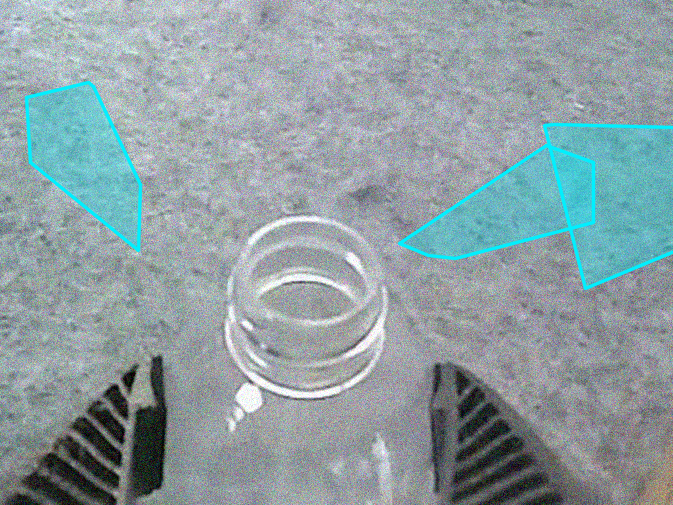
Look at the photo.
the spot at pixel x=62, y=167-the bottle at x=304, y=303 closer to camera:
The bottle at x=304, y=303.
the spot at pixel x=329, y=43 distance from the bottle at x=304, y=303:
20.0 centimetres.
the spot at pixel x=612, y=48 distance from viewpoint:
32.7 centimetres.
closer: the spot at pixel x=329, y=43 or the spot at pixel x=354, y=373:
The spot at pixel x=354, y=373.
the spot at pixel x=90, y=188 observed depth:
26.1 centimetres.
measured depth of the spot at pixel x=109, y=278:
24.1 centimetres.
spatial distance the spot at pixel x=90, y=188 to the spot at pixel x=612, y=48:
20.0 centimetres.
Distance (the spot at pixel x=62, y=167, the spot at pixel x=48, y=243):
3.0 centimetres.
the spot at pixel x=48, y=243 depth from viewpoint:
24.7 centimetres.
